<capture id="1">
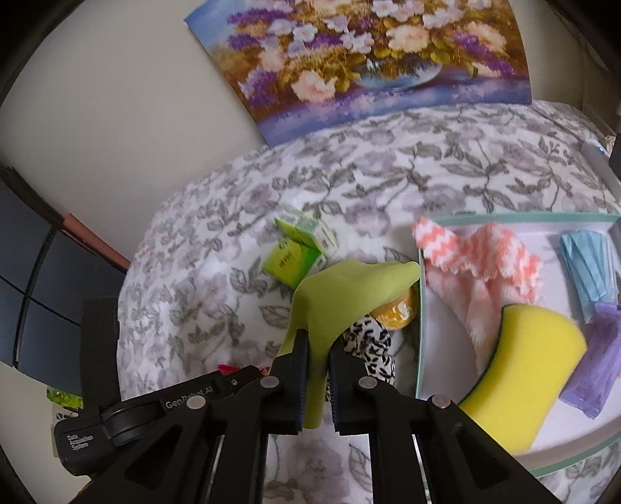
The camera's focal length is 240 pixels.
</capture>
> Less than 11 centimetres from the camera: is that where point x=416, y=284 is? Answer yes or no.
No
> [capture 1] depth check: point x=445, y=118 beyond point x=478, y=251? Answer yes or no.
Yes
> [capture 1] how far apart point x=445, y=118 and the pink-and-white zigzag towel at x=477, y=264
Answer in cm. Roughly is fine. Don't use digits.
Thirty-one centimetres
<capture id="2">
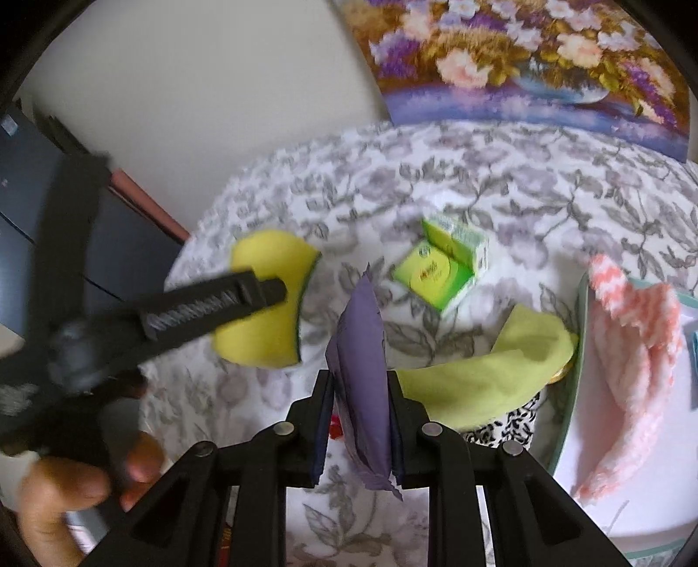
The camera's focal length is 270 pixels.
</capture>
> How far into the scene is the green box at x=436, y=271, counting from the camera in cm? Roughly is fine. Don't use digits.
Twenty-three centimetres
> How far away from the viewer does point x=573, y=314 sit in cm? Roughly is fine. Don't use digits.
Eighteen centimetres
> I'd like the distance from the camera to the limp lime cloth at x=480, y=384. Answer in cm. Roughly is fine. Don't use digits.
Fourteen centimetres
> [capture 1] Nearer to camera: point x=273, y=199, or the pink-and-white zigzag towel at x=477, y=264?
The pink-and-white zigzag towel at x=477, y=264
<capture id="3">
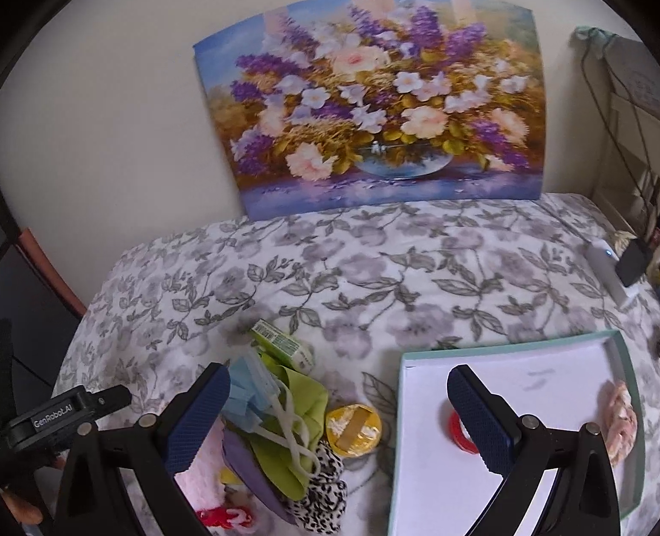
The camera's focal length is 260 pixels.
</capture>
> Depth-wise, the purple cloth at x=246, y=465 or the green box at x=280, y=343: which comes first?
The purple cloth
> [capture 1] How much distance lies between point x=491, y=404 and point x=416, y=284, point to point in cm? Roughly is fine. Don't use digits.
Twelve centimetres
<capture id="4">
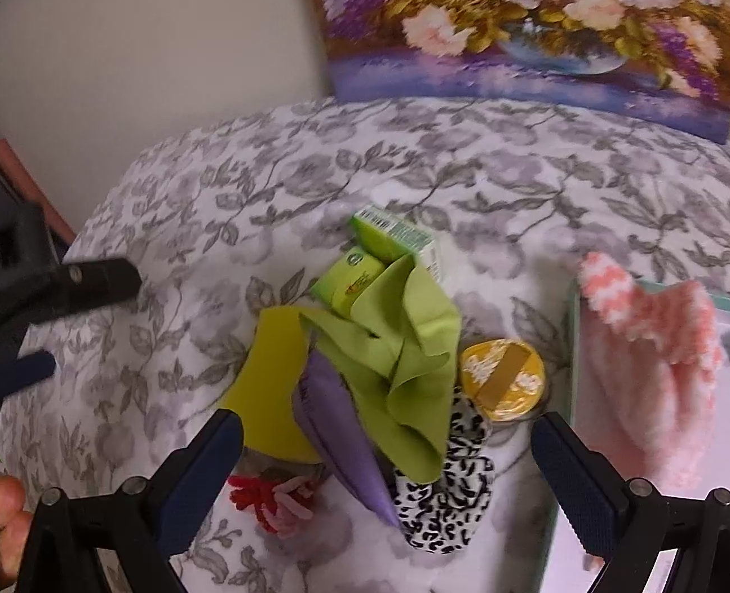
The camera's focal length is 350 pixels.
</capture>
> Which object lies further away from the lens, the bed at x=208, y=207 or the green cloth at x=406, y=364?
The bed
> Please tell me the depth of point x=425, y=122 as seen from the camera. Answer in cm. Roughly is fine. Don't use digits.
Thirty-seven centimetres
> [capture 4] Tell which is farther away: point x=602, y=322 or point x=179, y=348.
Point x=179, y=348
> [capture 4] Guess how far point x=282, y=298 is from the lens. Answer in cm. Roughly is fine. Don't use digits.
Twenty-eight centimetres
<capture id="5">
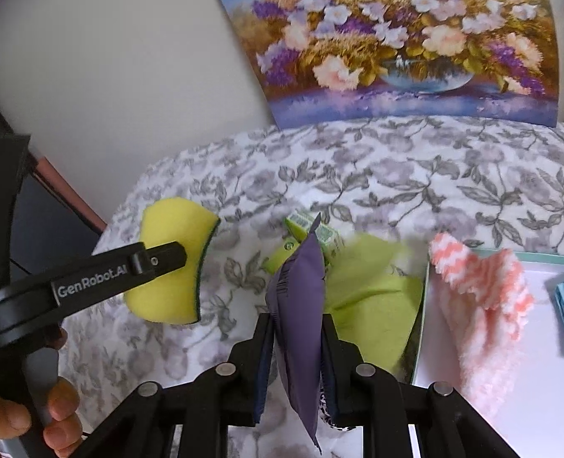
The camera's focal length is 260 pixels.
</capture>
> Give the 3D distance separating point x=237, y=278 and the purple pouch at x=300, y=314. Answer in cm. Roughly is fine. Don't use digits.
Twenty-four centimetres
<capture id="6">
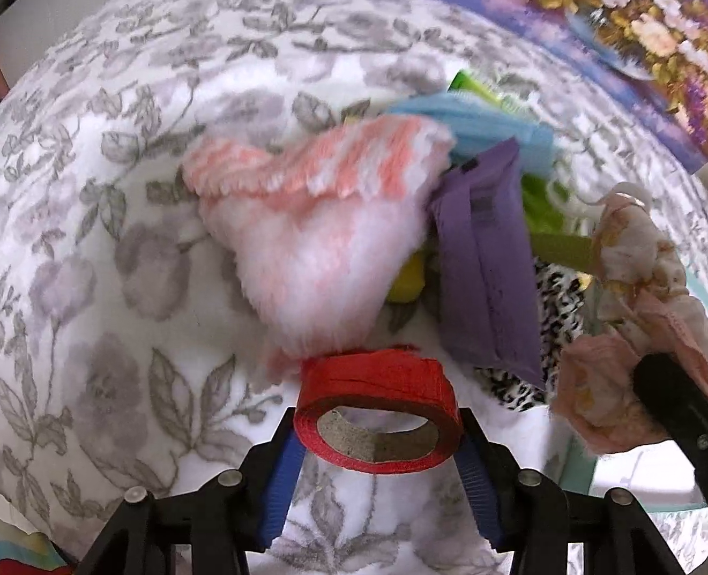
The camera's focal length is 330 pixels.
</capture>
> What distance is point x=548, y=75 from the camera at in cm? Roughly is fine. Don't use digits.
Twenty-nine centimetres
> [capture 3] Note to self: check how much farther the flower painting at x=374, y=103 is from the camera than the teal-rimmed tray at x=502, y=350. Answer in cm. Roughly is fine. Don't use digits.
Fifteen centimetres
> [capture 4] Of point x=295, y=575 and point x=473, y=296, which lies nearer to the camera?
Point x=295, y=575
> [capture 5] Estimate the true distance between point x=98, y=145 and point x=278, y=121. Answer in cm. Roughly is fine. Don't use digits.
Seventy-nine centimetres
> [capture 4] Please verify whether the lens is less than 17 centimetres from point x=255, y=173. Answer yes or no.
No
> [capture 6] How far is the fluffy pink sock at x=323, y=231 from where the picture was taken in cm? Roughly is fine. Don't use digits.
Eleven centimetres
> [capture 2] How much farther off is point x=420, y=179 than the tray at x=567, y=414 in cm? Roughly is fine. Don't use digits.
Eighteen centimetres
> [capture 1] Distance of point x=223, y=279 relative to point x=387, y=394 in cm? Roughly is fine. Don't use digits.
Thirty-one centimetres
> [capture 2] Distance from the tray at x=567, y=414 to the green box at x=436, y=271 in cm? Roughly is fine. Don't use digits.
Seventeen centimetres
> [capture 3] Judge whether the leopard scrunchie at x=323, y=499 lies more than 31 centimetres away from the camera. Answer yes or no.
No
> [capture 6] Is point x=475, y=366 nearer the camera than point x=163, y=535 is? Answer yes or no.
No
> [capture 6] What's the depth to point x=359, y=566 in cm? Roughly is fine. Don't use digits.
Thirteen centimetres
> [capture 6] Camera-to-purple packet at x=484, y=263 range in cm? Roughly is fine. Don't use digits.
Twelve centimetres
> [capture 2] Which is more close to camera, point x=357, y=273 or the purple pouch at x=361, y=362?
The purple pouch at x=361, y=362
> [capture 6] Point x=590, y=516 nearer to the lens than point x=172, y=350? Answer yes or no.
Yes
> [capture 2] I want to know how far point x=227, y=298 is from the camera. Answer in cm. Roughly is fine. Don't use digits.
Nine centimetres
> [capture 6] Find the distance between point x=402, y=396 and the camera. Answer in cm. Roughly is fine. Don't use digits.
Nine centimetres
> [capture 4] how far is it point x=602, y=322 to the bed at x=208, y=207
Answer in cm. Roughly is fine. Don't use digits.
Forty-two centimetres
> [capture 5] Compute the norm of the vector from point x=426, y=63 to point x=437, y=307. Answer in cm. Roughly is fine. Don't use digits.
Thirty-nine centimetres
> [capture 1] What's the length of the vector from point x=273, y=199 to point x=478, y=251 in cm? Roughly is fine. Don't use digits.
Thirty-one centimetres
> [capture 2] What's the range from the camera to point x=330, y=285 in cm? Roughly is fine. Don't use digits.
Thirty-one centimetres
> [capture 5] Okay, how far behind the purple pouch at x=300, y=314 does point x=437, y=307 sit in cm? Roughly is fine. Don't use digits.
Eleven centimetres
